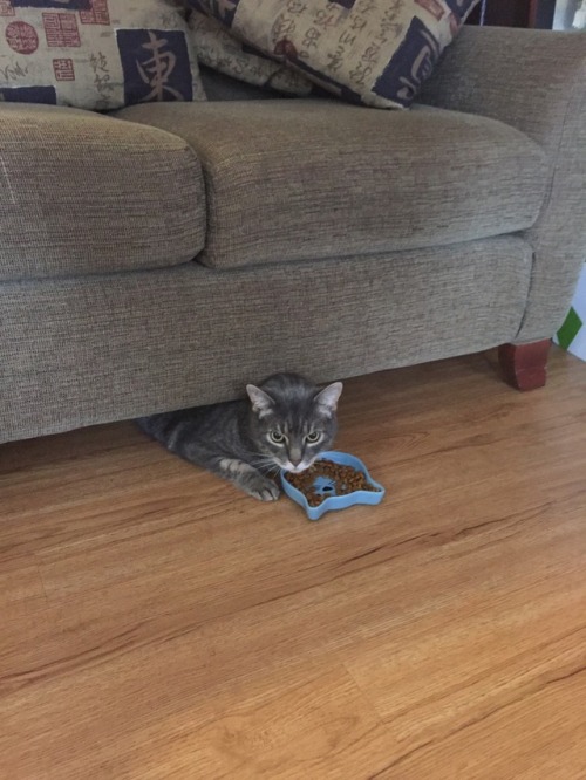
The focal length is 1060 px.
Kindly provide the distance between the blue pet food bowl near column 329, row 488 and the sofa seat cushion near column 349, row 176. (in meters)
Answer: 0.45 m
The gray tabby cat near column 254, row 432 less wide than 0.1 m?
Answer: No
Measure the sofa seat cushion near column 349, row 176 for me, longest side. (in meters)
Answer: 0.62 m
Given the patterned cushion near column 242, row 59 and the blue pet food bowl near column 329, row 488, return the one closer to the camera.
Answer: The blue pet food bowl
